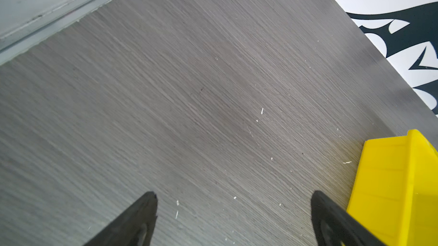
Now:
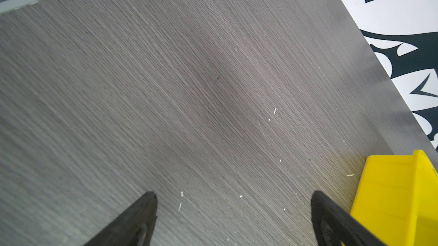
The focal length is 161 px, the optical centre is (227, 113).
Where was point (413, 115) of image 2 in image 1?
[414, 91]
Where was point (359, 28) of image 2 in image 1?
[345, 12]
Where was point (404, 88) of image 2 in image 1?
[402, 65]
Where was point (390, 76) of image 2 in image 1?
[385, 55]
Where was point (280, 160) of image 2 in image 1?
[272, 158]
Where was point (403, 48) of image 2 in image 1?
[394, 25]
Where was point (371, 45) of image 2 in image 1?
[361, 27]
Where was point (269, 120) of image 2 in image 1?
[257, 121]
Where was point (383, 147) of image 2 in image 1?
[381, 129]
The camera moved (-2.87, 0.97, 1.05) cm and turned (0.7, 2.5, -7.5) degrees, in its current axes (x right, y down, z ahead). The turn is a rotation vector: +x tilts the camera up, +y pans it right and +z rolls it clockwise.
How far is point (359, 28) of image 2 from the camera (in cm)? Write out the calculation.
Match in image 1: (345, 12)
Lens distortion: small, but non-square pixels can throw off triangulation
Estimated depth: about 43.9 cm
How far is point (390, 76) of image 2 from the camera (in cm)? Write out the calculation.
Match in image 1: (385, 55)
Lens distortion: small
Corrected for the turn = (385, 55) rotated by (-0.7, -2.5, 7.5) degrees = (377, 79)
Parallax in x = 377 - 390 = -13 px
Pixels from centre = 377 - 227 = 150 px
Depth = (focal length * move right - pixels from centre * move ahead) / parallax = (161 * (-2.87) - 150 * 1.05) / (-13) = (-462.07 - 157.5) / (-13) = -619.57 / (-13) = 47.7 cm
